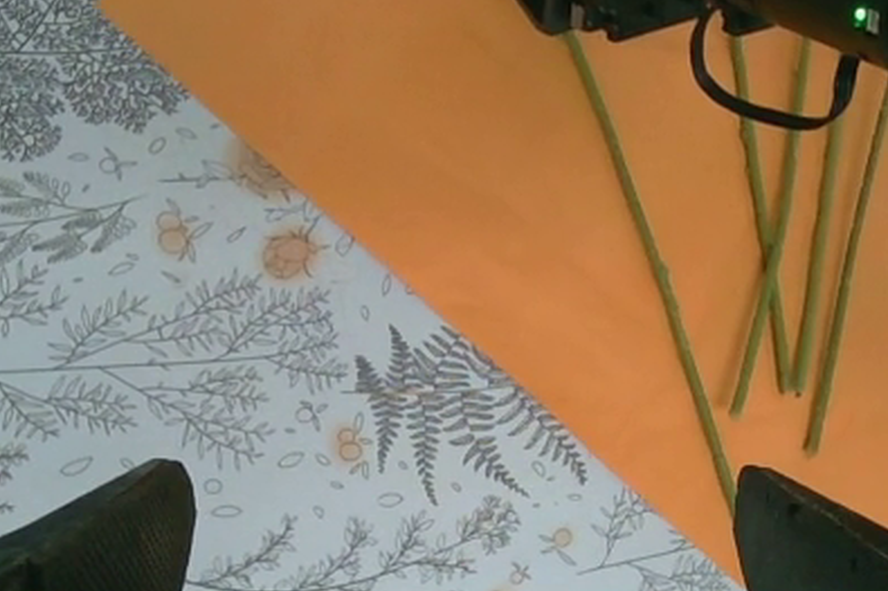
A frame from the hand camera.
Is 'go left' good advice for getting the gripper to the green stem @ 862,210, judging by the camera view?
no
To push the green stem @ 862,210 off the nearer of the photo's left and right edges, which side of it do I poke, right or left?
left
